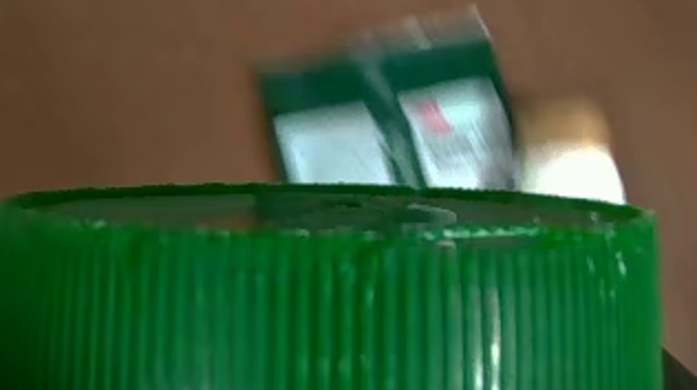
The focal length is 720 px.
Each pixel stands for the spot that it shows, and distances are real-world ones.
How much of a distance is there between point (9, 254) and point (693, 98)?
1.517ft

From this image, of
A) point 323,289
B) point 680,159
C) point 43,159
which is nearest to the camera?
point 323,289

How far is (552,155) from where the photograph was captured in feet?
1.250

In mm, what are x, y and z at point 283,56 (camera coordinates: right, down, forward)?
(-38, -81, 408)

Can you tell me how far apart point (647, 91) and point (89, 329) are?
1.461 feet

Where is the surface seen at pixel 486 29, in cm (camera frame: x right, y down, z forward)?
(8.4, -10.1, 43.6)

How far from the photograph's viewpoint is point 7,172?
367mm

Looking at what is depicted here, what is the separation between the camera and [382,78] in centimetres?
40.7

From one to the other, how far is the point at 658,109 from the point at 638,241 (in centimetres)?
41.5

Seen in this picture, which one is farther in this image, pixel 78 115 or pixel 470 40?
pixel 470 40

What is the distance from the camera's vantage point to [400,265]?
5.9 centimetres

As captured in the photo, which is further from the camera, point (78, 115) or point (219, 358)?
point (78, 115)

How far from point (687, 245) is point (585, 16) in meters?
0.150

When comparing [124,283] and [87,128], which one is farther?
[87,128]

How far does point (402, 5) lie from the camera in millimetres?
430

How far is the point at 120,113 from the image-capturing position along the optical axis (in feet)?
1.260

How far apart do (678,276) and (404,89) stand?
0.190 m

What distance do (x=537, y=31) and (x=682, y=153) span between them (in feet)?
0.372

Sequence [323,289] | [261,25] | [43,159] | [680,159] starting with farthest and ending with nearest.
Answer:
1. [680,159]
2. [261,25]
3. [43,159]
4. [323,289]

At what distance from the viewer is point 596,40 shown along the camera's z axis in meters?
0.449

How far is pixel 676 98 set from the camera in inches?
17.76

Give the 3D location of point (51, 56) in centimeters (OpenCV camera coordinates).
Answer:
(-16.5, -7.7, 38.3)

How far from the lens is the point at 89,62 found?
386 mm
